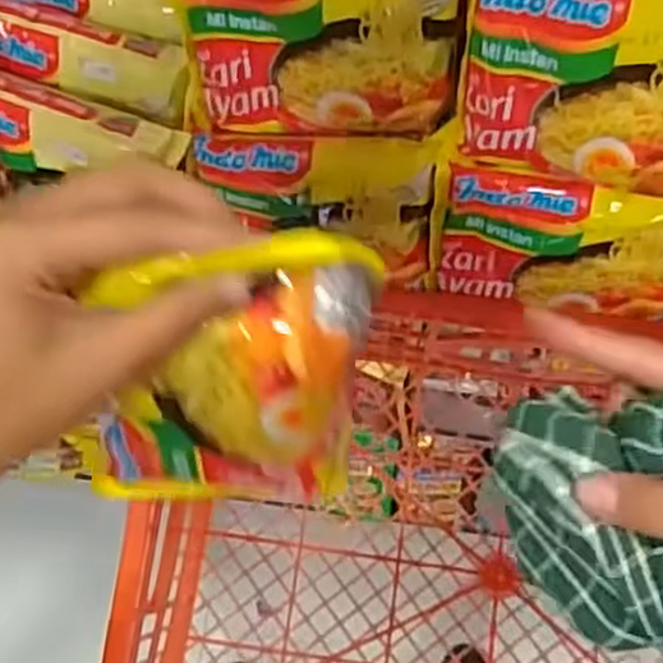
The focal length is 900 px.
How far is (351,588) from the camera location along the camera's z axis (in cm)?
57.7

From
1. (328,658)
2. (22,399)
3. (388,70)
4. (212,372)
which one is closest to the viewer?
(22,399)

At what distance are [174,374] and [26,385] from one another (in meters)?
0.050

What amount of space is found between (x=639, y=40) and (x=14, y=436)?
0.270 m

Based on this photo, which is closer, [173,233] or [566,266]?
[173,233]

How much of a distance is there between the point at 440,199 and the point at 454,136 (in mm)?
36

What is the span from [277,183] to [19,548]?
42.12 inches

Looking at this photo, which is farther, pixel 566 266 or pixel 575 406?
pixel 566 266

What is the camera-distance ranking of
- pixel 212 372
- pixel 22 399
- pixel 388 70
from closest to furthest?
pixel 22 399 → pixel 212 372 → pixel 388 70

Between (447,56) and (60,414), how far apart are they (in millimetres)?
229

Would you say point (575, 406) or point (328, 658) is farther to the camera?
point (328, 658)

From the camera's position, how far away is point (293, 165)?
0.426 meters

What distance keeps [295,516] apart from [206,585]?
7.0 cm

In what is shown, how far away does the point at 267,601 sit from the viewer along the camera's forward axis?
57.5cm

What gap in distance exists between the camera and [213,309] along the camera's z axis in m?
0.283

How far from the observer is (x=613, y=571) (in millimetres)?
293

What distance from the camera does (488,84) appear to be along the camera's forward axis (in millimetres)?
376

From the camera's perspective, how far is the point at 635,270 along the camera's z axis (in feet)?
1.436

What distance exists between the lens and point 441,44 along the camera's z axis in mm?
387

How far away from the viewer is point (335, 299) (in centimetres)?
28.4

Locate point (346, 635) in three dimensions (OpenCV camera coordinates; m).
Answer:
(0.009, 0.188, 0.571)

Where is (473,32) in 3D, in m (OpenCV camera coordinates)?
(0.059, -0.124, 0.365)

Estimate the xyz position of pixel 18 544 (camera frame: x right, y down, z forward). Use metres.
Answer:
(-0.457, 0.309, 1.329)
